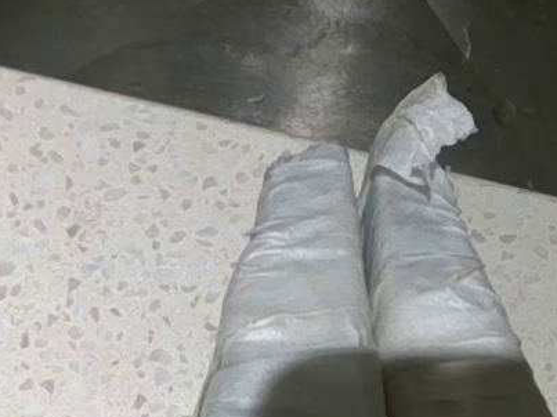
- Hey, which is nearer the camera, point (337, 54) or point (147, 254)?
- point (147, 254)
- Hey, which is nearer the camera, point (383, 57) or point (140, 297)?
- point (140, 297)
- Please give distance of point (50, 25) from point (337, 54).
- 17 cm
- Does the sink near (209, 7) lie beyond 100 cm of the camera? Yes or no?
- no
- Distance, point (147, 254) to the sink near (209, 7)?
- 33 cm
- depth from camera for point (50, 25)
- 54 cm
